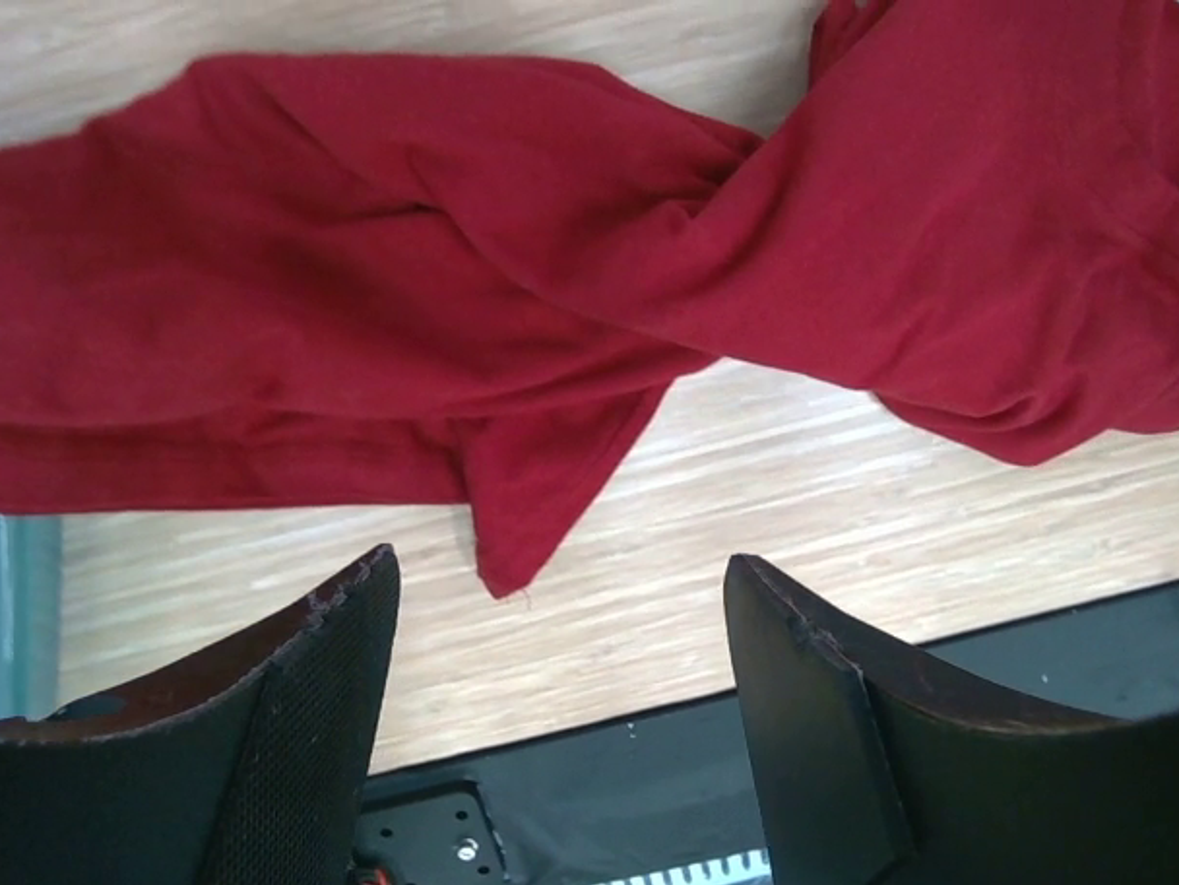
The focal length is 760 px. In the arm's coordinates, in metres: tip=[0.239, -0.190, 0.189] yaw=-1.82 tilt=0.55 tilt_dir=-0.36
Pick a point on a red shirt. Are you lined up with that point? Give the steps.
Red shirt: pixel (332, 280)
Spot straight below the gripper: (545, 389)
Offset right in the image: about -0.075 m
Offset up in the image: about 0.041 m
Image right, in the arm's axes = (cos(yaw), sin(yaw)) = (cos(-1.82), sin(-1.82)) = (-0.247, -0.969)
Image up, in the arm's axes = (-sin(yaw), cos(yaw)) = (0.969, -0.247)
Move = offset right * image right + offset up * image up = -0.075 * (-0.247, -0.969) + 0.041 * (0.969, -0.247) = (0.058, 0.063) m
Target = tip + move = (0.239, -0.190) + (0.058, 0.063) = (0.297, -0.127) m
Distance to move = sqrt(0.058^2 + 0.063^2) = 0.086 m
Lined up (within 0.02 m)? 0.086 >= 0.02, so no
